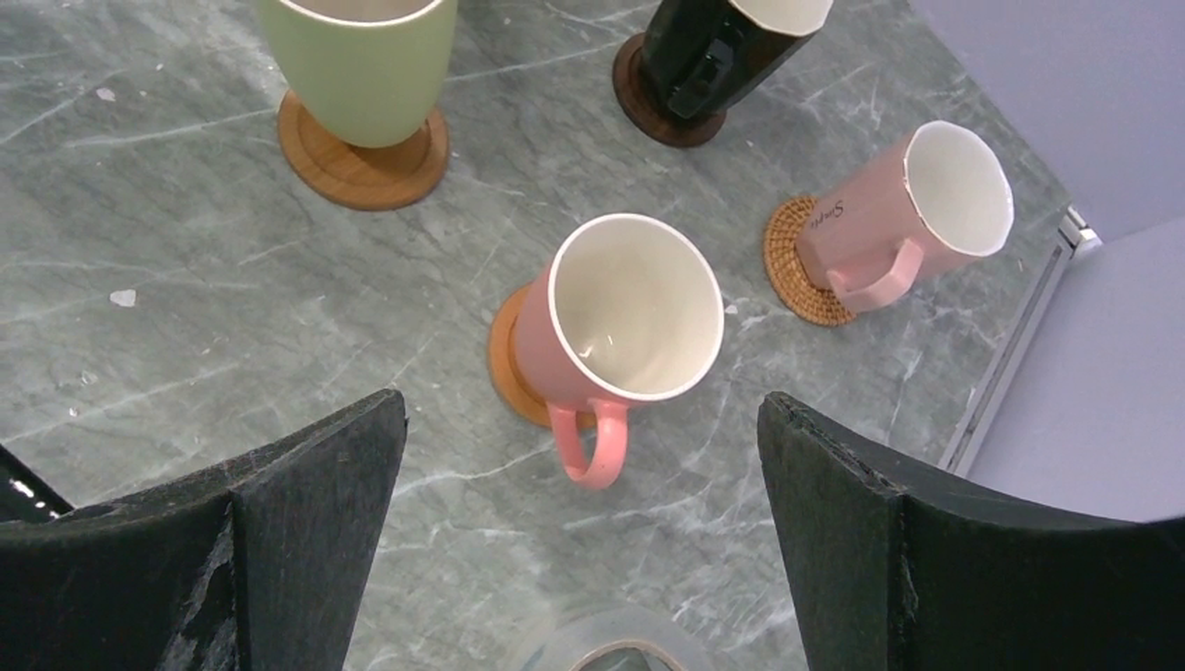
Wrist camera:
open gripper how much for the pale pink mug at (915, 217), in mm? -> 74 mm.
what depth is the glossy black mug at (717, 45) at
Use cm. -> 32.4 cm.
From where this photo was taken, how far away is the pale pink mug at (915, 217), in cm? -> 32.2 cm.
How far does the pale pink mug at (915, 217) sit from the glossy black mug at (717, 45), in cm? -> 14.0 cm.
